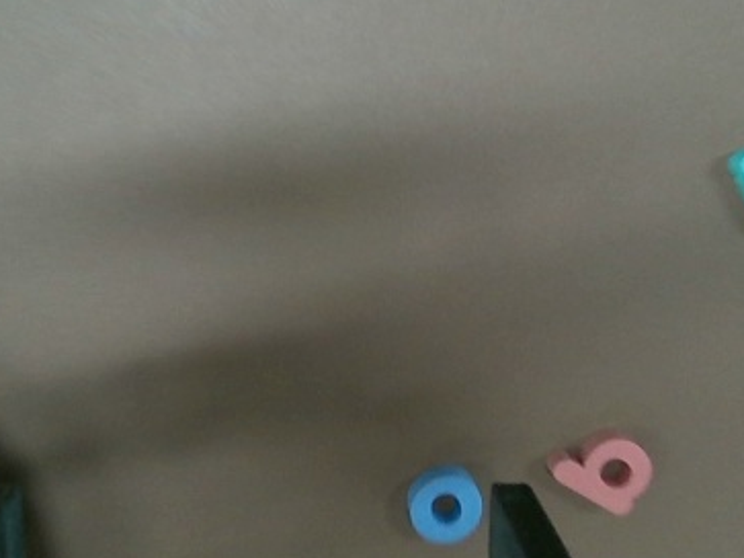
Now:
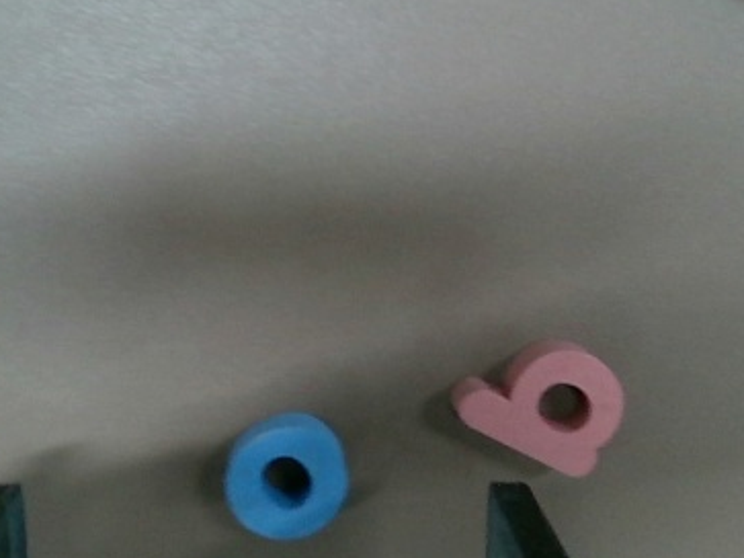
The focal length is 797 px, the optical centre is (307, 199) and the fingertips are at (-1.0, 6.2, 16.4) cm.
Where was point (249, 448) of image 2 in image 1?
[425, 487]
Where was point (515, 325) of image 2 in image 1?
[588, 420]
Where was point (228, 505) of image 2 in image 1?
[410, 520]
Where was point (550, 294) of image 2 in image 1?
[611, 403]
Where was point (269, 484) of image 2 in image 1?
[435, 509]
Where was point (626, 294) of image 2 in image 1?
[657, 406]
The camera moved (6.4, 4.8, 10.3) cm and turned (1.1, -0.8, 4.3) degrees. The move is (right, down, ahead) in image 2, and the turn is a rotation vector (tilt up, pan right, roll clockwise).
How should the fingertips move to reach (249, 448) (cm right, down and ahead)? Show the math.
In image 1: (425, 487)
Lens distortion: small
Without the rotation = (425, 487) rotated by (-1.1, 0.8, -4.3) degrees = (459, 495)
Parallax in x = 459 - 249 = 210 px
Pixels from centre = 459 - 307 = 152 px
Depth = (focal length * move right - pixels from centre * move ahead) / parallax = (797 * 6.4 - 152 * 10.3) / 210 = (5100.8 - 1565.6) / 210 = 3535.2 / 210 = 16.8 cm
Right of the camera = (x - centre x) * depth / focal length = (249 - 307) * 16.8 / 797 = -1.2 cm
Down from the camera = (y - centre y) * depth / focal length = (448 - 199) * 16.8 / 797 = 5.2 cm
Offset = (right, down, depth) - fingertips = (-1.2, 5.2, 16.8) - (-1.0, 6.2, 16.4) = (-0.2, -1.0, 0.4) cm
Would closing now pinch that exact spot? yes
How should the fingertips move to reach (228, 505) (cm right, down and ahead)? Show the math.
In image 1: (410, 520)
Lens distortion: small
Without the rotation = (410, 520) rotated by (-1.1, 0.8, -4.3) degrees = (447, 529)
Parallax in x = 447 - 228 = 219 px
Pixels from centre = 447 - 307 = 140 px
Depth = (focal length * move right - pixels from centre * move ahead) / parallax = (797 * 6.4 - 140 * 10.3) / 219 = (5100.8 - 1442) / 219 = 3658.8 / 219 = 16.7 cm
Right of the camera = (x - centre x) * depth / focal length = (228 - 307) * 16.7 / 797 = -1.7 cm
Down from the camera = (y - centre y) * depth / focal length = (505 - 199) * 16.7 / 797 = 6.4 cm
Offset = (right, down, depth) - fingertips = (-1.7, 6.4, 16.7) - (-1.0, 6.2, 16.4) = (-0.7, 0.2, 0.3) cm
Would closing now pinch that exact spot? yes
